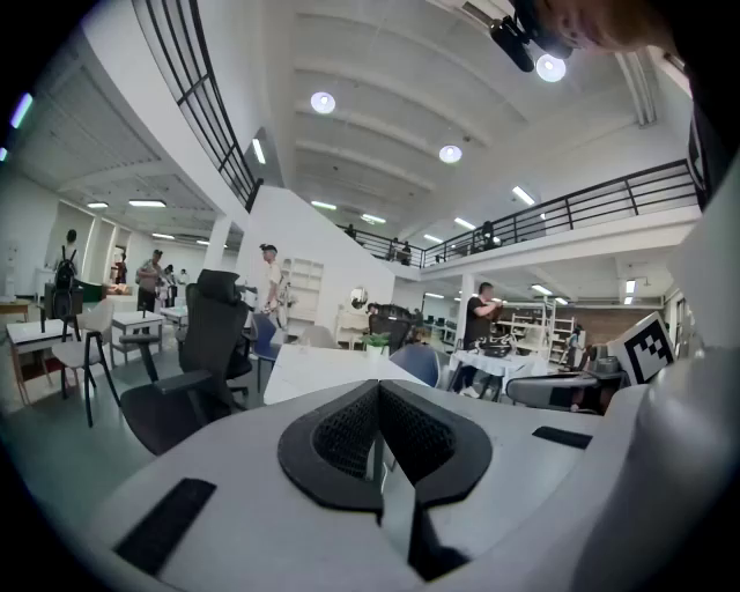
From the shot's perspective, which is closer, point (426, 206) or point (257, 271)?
point (257, 271)

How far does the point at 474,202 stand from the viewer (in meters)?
5.261

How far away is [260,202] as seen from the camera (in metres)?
3.490

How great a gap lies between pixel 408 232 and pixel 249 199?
6.348 metres

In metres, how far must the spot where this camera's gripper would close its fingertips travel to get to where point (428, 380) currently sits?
1.275

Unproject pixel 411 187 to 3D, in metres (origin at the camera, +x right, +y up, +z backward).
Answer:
(1.447, 4.154, -6.071)

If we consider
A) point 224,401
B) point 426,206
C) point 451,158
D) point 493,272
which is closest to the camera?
point 224,401

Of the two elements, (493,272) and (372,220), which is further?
(372,220)

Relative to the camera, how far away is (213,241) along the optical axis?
2.480 metres

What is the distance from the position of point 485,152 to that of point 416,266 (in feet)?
14.710

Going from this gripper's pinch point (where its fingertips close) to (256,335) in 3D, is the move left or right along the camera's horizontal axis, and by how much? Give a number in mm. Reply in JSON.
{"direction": "left", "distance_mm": 1129}

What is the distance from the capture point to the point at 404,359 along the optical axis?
4.455 ft

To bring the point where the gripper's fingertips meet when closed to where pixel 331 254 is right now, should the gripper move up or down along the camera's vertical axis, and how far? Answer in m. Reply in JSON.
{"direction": "up", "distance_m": 0.999}

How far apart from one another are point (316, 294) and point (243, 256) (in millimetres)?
1901

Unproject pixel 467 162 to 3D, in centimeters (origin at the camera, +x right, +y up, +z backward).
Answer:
(293.5, 414.9, -429.1)

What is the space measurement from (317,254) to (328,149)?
3990 millimetres

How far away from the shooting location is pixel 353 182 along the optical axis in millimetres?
6161

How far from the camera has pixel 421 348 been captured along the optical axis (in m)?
1.380

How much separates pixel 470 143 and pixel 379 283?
4.832 metres

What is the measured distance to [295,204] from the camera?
3.728 meters

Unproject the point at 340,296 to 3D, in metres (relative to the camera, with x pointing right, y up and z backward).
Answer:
(-0.775, -0.035, -4.050)

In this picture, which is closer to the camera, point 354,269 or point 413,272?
point 354,269

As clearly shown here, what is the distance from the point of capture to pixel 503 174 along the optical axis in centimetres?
389.7

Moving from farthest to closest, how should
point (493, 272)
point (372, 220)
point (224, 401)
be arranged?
point (372, 220), point (493, 272), point (224, 401)

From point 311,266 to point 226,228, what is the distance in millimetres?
1921

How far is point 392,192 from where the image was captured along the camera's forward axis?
21.189 feet

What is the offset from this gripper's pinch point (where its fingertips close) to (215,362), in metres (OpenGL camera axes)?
(-0.794, -0.283, -0.553)
